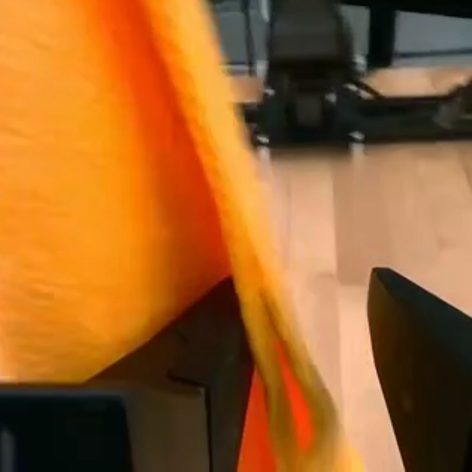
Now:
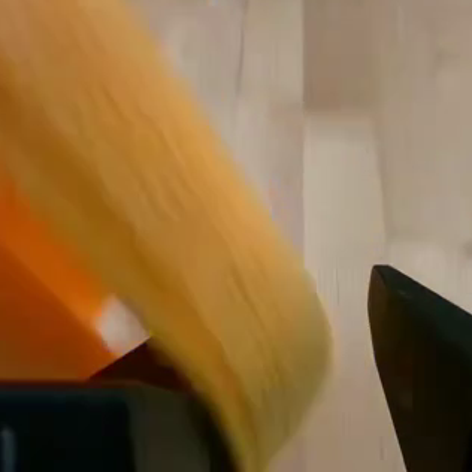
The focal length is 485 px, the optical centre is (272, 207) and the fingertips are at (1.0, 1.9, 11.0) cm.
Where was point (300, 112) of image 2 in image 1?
[335, 283]
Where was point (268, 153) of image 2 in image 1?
[310, 316]
